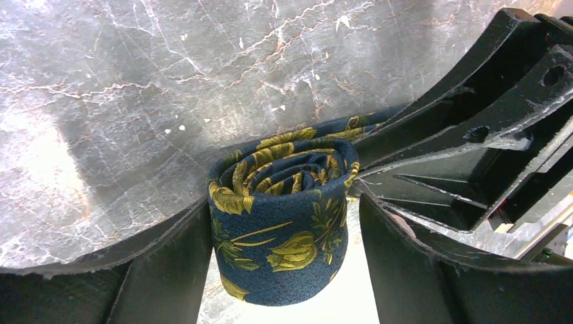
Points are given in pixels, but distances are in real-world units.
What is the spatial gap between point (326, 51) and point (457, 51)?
0.144 metres

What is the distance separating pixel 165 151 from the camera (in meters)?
0.151

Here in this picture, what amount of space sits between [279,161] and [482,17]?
251 millimetres

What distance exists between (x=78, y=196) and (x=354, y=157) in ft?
0.438

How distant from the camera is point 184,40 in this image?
145 mm

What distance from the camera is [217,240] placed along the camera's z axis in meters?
0.124

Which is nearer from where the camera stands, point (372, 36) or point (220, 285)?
point (220, 285)

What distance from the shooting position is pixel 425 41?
0.765ft

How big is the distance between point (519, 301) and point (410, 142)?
134 millimetres

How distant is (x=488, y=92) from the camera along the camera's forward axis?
0.503ft

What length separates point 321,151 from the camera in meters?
0.158

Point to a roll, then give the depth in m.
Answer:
(283, 230), 0.114 m

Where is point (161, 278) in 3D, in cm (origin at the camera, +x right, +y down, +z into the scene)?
(-3.7, 3.3, 8.2)

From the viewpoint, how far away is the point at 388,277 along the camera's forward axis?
10.2 cm

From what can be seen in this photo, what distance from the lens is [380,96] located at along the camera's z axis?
8.65 inches

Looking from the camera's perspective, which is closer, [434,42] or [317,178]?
[317,178]

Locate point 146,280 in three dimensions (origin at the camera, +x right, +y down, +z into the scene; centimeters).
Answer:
(-3.7, 3.0, 7.4)

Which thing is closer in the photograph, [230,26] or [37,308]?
[37,308]
